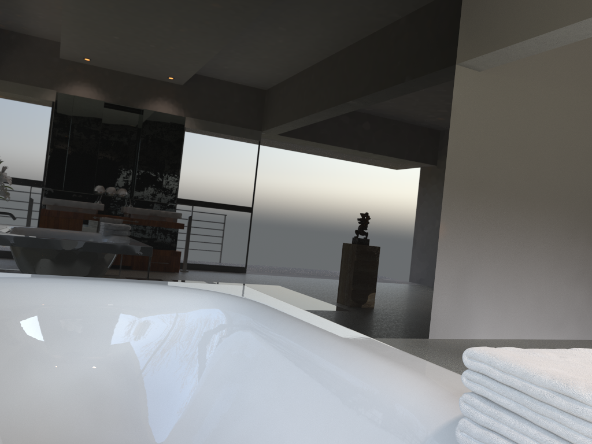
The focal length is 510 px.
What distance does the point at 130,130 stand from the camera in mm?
3204

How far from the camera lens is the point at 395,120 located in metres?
4.07

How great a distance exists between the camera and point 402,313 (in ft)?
13.6

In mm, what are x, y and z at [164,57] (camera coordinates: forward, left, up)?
(3284, 843, 1021)

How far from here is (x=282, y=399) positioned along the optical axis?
1334 millimetres

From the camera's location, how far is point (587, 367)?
692mm

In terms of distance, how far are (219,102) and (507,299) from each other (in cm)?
311

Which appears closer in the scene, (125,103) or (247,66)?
(125,103)

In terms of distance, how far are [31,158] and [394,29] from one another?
2793mm

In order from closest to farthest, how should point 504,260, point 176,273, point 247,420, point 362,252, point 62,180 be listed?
point 247,420
point 62,180
point 176,273
point 362,252
point 504,260

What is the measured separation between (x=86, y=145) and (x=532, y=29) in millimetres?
3130

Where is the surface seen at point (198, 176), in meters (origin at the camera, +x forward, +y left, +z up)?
(3.40, 0.65, 0.27)

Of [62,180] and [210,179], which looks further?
[210,179]

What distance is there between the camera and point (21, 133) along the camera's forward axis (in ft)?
9.66

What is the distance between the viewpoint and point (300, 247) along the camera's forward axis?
12.2ft

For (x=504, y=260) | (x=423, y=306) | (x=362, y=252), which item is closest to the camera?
(x=362, y=252)

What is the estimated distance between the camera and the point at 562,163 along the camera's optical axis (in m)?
4.92

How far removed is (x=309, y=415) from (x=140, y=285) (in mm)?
1025

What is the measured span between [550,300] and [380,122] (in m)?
2.50

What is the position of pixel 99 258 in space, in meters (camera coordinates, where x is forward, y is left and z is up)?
(3.14, 1.21, -0.26)

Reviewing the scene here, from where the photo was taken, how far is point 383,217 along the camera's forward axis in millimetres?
4040

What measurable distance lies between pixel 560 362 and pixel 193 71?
121 inches

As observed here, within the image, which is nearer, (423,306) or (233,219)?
(233,219)
